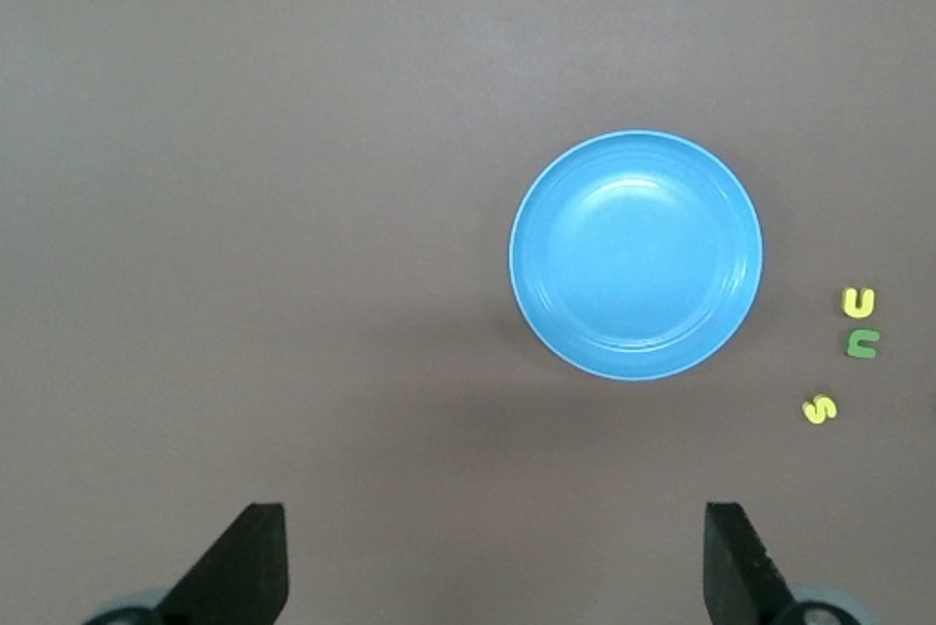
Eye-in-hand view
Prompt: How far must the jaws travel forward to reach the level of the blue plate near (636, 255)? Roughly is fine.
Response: Approximately 41 cm.

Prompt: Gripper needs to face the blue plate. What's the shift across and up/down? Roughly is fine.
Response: Right by 9 cm and up by 2 cm.

